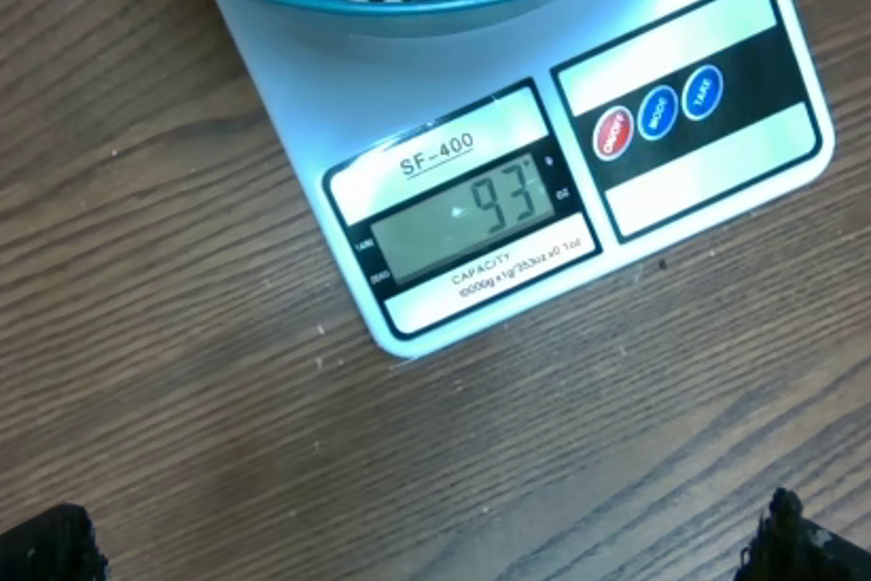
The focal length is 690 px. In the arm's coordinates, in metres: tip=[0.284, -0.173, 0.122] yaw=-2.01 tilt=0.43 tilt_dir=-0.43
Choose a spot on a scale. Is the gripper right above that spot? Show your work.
Scale: pixel (522, 149)
Going straight down, the gripper lands at: (436, 396)
Error right in the image ≈ 0.025 m
Error up in the image ≈ 0.076 m
Image right, in the arm's axes = (cos(yaw), sin(yaw)) = (cos(-2.01), sin(-2.01)) = (-0.425, -0.905)
Image up, in the arm's axes = (-sin(yaw), cos(yaw)) = (0.905, -0.425)
Move = error right × image right + error up × image up = 0.025 × (-0.425, -0.905) + 0.076 × (0.905, -0.425) = (0.058, -0.055) m
Target = tip + move = (0.284, -0.173) + (0.058, -0.055) = (0.342, -0.228) m
Distance to move = √(0.058² + (-0.055)²) = 0.080 m
Lined up (within 0.02 m)? 0.080 ≥ 0.02, so no
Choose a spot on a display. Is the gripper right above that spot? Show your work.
Display: pixel (480, 213)
Going straight down, the gripper lands at: (436, 396)
Error right in the image ≈ 0.013 m
Error up in the image ≈ 0.058 m
Image right, in the arm's axes = (cos(yaw), sin(yaw)) = (cos(-2.01), sin(-2.01)) = (-0.425, -0.905)
Image up, in the arm's axes = (-sin(yaw), cos(yaw)) = (0.905, -0.425)
Move = error right × image right + error up × image up = 0.013 × (-0.425, -0.905) + 0.058 × (0.905, -0.425) = (0.047, -0.036) m
Target = tip + move = (0.284, -0.173) + (0.047, -0.036) = (0.331, -0.209) m
Distance to move = √(0.047² + (-0.036)²) = 0.059 m
Lined up (within 0.02 m)? 0.059 ≥ 0.02, so no
